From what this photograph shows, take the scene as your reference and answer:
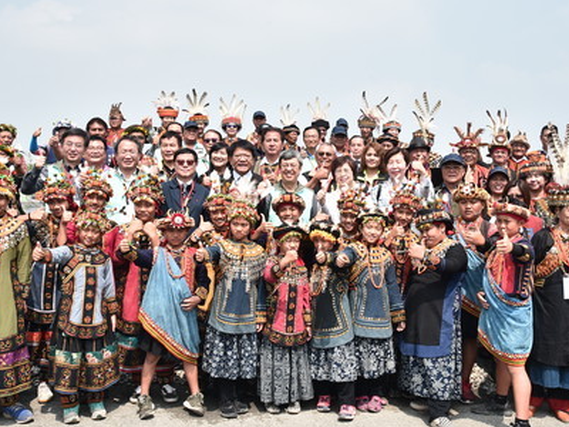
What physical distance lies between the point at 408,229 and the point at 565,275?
1.49m

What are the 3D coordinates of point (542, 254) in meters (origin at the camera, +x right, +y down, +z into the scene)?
(2.37, 0.37, 5.00)

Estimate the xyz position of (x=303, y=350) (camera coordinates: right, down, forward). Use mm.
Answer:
(184, 1280, 5268)

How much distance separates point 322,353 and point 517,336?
1.75 m

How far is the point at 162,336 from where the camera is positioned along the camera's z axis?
5201mm

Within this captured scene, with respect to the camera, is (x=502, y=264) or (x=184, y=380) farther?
(x=184, y=380)

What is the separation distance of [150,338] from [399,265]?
96.9 inches

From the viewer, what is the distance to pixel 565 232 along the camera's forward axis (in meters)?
5.02

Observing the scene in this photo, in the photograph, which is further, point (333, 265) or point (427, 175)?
point (427, 175)

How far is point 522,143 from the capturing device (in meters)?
8.53

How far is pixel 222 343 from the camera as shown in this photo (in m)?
5.22

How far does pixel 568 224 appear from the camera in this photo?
499 centimetres

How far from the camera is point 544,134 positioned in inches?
373

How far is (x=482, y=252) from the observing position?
16.8 ft

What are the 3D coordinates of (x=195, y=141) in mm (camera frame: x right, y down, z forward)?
(-1295, -1055, 8255)

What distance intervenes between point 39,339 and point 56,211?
1.35 m

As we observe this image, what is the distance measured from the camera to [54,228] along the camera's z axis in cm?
559

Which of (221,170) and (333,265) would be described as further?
(221,170)

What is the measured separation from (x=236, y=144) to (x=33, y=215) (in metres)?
2.39

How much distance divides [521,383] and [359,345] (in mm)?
1456

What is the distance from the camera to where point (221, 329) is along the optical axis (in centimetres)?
516
